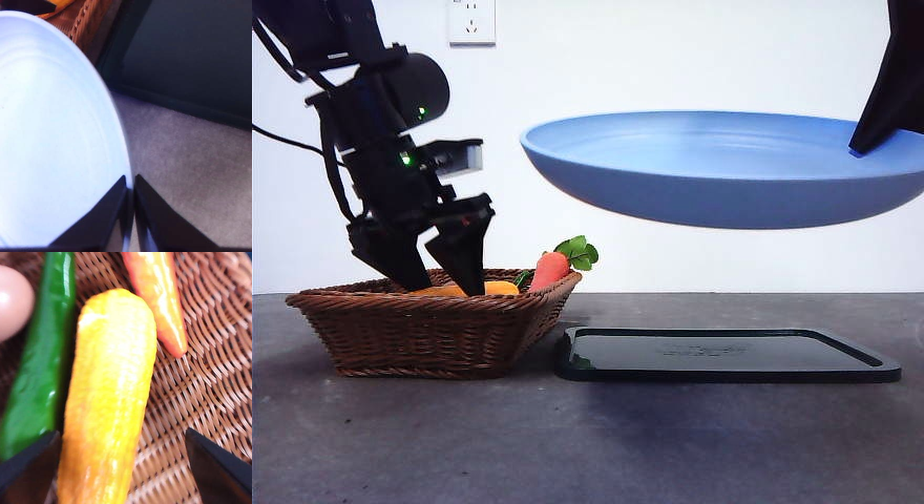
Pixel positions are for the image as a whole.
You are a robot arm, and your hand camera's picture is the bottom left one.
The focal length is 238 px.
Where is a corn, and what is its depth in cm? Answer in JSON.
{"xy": [109, 394], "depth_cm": 11.8}
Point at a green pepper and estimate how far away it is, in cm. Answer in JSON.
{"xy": [41, 367], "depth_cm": 13.1}
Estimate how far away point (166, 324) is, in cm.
15.5
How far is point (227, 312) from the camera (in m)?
0.142
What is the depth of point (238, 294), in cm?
13.4
